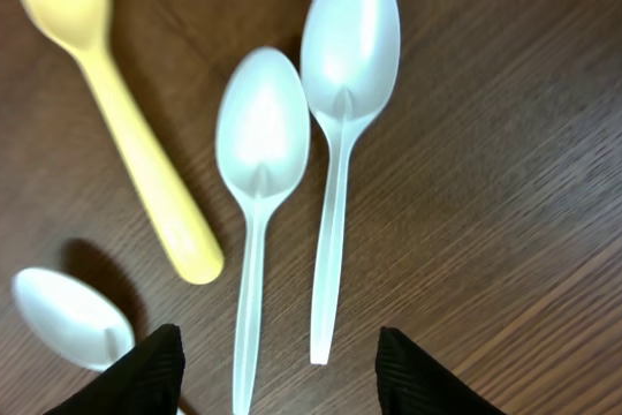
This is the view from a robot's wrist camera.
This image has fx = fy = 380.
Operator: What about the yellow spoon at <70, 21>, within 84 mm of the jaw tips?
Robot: No.
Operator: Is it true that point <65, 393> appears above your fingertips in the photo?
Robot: No.
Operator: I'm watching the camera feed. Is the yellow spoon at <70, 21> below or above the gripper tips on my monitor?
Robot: Above.
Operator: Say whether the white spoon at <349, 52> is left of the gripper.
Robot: No.
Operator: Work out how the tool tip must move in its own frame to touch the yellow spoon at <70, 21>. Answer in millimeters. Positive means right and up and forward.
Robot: (-82, 77, 89)
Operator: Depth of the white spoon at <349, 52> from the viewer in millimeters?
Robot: 143
